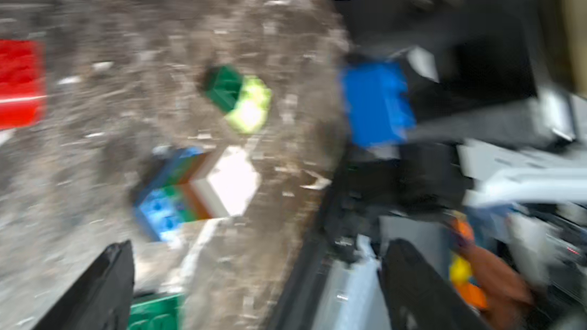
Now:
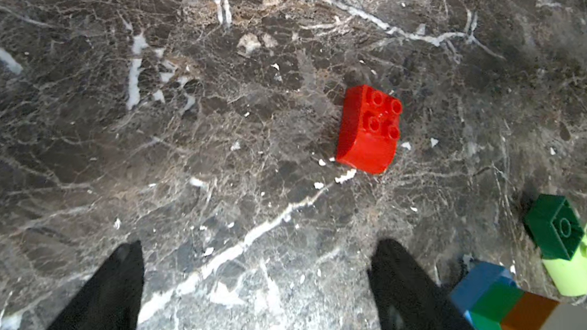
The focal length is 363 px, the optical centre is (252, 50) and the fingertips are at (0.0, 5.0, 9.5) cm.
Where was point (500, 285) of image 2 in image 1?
[180, 156]
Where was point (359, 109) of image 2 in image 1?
out of view
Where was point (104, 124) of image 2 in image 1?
out of view
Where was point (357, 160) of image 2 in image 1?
out of view
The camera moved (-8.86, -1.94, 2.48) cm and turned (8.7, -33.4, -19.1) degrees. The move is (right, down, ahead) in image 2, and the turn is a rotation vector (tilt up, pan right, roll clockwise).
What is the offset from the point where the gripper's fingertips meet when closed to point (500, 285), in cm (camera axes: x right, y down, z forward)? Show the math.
Same point in image 1: (180, 156)
Lens distortion: small
Corrected for the turn = (180, 156) rotated by (-8.7, 33.4, 19.1) degrees = (353, 228)
Parallax in x = 353 - 500 = -147 px
Pixels from centre = 353 - 252 = 101 px
Depth = (focal length * move right - pixels from centre * move ahead) / parallax = (363 * (-8.86) - 101 * 2.48) / (-147) = (-3216.18 - 250.48) / (-147) = -3466.66 / (-147) = 23.6 cm
Right of the camera: about 16.2 cm
Down from the camera: about 14.3 cm
From the fingertips = (right, down, depth) - fingertips = (16.2, 14.3, 23.6) - (0.0, 5.0, 9.5) = (16.2, 9.3, 14.1) cm
Between the fingers? no
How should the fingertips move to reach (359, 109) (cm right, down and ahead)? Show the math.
Same point in image 1: out of view, so can't triangulate
Estimated depth: about 23.2 cm
Right of the camera: about 6.9 cm
Down from the camera: about 3.5 cm
From the fingertips = (right, down, depth) - fingertips = (6.9, 3.5, 23.2) - (0.0, 5.0, 9.5) = (6.9, -1.5, 13.7) cm
Between the fingers? no
